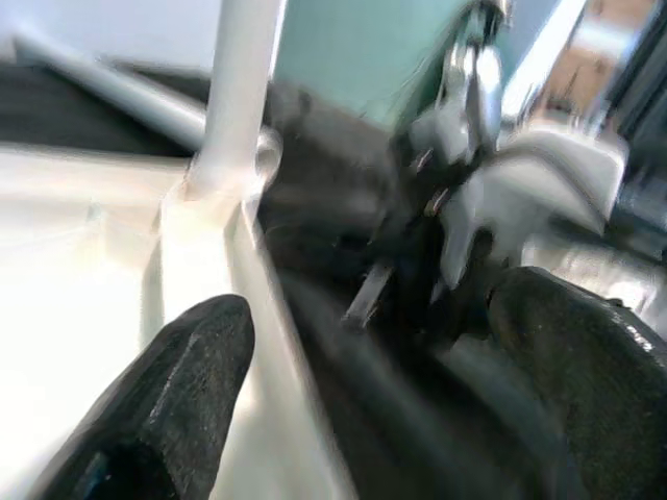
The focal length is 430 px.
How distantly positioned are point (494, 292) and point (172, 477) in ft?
0.26

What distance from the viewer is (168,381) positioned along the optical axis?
0.06m

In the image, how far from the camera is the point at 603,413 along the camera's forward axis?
2.66 inches

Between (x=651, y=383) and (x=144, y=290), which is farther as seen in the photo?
(x=144, y=290)

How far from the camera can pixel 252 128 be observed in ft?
0.90

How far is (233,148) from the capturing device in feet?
0.89

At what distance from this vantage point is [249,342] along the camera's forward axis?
0.10 meters

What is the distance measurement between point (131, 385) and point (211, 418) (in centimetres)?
1.8

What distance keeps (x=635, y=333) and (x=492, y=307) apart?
0.04 m

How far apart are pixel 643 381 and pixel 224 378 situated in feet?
0.23

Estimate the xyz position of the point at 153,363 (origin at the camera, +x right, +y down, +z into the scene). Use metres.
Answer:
(-0.029, 0.018, 0.067)

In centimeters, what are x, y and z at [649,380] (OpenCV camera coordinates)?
(4.5, 1.9, 6.1)

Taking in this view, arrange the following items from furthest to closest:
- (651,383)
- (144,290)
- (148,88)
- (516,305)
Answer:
1. (148,88)
2. (144,290)
3. (516,305)
4. (651,383)

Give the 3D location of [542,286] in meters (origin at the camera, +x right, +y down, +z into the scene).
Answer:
(0.043, 0.008, 0.088)

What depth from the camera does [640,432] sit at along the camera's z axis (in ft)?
0.20

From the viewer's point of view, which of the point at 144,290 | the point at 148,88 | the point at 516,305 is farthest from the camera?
the point at 148,88

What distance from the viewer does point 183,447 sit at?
0.07 m

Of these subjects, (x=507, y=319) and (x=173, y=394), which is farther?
(x=507, y=319)

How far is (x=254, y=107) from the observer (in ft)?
0.89

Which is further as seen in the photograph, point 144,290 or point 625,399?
point 144,290

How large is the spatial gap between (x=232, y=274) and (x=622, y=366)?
0.19m

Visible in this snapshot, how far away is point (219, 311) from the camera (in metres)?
0.09
